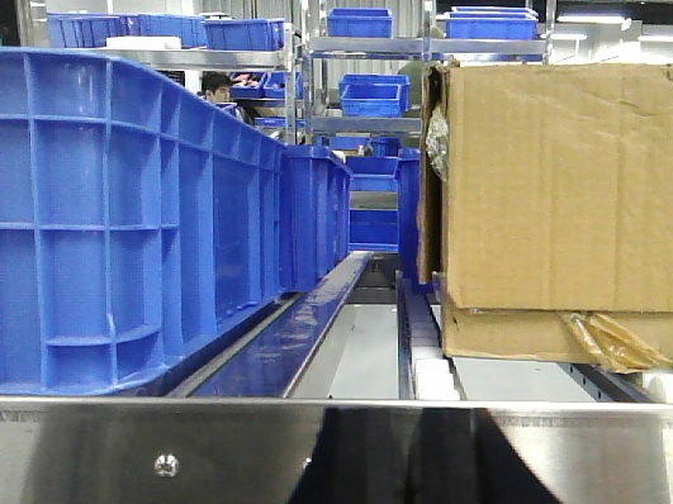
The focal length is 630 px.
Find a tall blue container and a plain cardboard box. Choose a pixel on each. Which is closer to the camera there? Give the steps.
Tall blue container: pixel (127, 215), depth: about 31.2 cm
Plain cardboard box: pixel (620, 190), depth: about 39.2 cm
Depths: 31.2 < 39.2
Answer: tall blue container
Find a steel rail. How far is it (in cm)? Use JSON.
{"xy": [153, 480], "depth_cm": 24.3}
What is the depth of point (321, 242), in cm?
75.5
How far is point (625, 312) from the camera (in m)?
0.401
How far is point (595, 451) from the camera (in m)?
0.256
